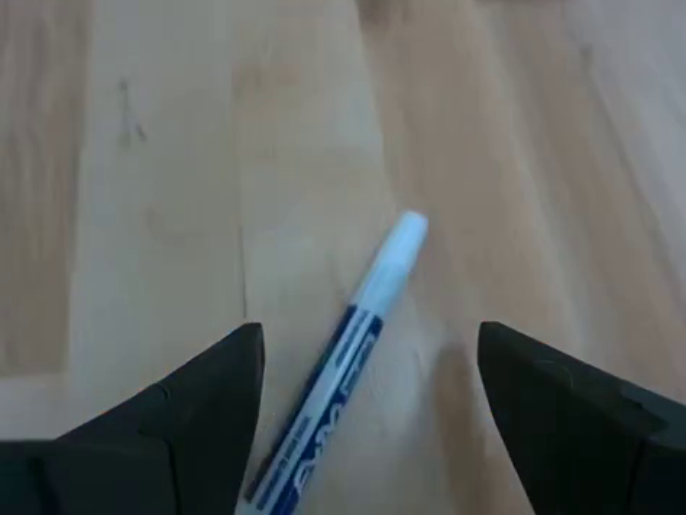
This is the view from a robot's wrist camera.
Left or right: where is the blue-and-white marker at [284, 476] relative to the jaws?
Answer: Left
